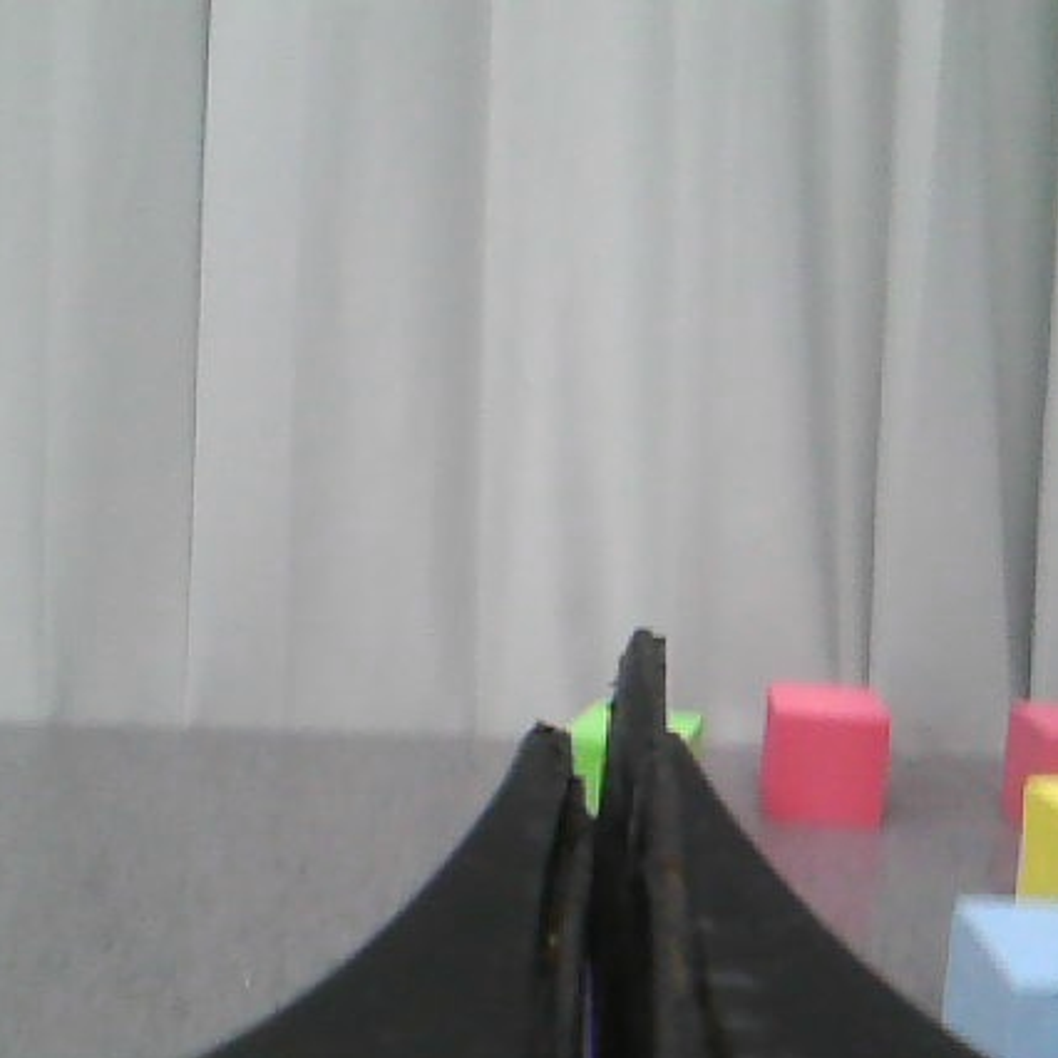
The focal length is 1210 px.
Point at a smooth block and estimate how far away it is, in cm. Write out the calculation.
Pixel: (825, 743)
Edge pixels: (822, 822), (830, 686)
Size in pixels = sqrt((830 - 822)^2 + (822 - 686)^2) = 136 px
Physical size ≈ 7.7 cm
Depth = focal length * physical size / size in pixels = 1210 * 7.7 / 136 = 68.5 cm
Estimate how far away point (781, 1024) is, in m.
0.065
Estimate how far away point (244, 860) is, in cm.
57.3
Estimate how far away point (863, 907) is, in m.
0.563
